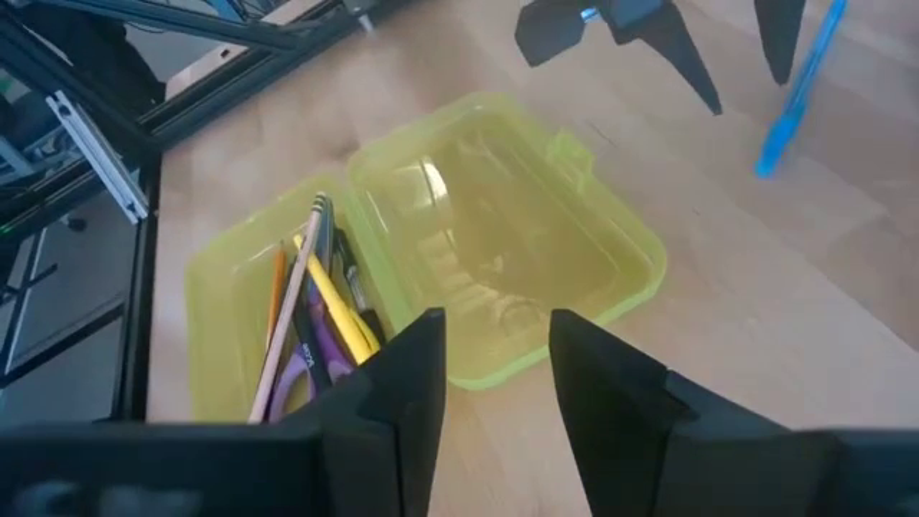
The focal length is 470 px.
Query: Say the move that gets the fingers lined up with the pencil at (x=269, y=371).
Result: 133 millimetres left and 119 millimetres down.
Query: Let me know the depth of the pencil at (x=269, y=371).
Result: It's about 301 millimetres away.
